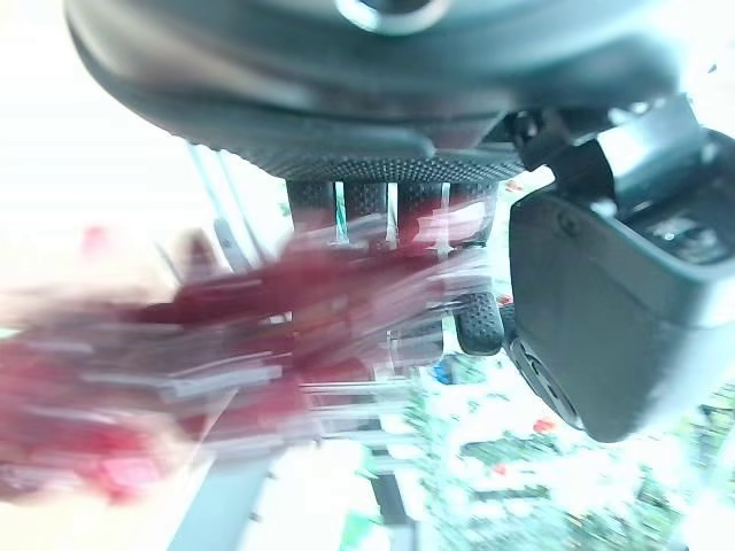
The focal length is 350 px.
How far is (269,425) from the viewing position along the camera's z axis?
8.9 cm

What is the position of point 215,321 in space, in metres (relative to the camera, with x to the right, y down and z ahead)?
(-0.043, 0.009, 0.089)

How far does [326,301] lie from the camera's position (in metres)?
0.090

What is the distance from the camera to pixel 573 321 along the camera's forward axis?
6.6cm

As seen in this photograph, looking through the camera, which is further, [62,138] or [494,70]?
[62,138]

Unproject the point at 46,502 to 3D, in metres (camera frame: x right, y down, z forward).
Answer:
(-0.163, 0.104, 0.164)

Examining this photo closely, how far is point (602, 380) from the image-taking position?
67 mm

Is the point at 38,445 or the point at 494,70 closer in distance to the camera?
the point at 494,70

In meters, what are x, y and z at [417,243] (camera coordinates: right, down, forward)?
(0.009, -0.012, 0.094)

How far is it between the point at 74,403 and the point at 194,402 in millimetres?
31

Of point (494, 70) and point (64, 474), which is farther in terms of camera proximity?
point (64, 474)

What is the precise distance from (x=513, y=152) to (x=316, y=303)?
0.185ft

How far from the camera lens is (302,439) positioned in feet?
0.298

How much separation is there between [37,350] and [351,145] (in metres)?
0.098

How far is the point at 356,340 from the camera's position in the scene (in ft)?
0.293

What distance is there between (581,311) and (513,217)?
0.071 ft

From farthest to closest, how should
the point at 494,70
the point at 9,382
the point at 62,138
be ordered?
1. the point at 62,138
2. the point at 9,382
3. the point at 494,70

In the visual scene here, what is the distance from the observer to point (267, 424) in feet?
0.290

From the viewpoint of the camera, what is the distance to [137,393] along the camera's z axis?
88 mm

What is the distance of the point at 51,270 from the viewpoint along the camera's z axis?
0.446 feet

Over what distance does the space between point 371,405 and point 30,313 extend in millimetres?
100

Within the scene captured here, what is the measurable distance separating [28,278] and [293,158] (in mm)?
137

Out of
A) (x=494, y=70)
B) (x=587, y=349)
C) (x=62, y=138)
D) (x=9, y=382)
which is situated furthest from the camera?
(x=62, y=138)
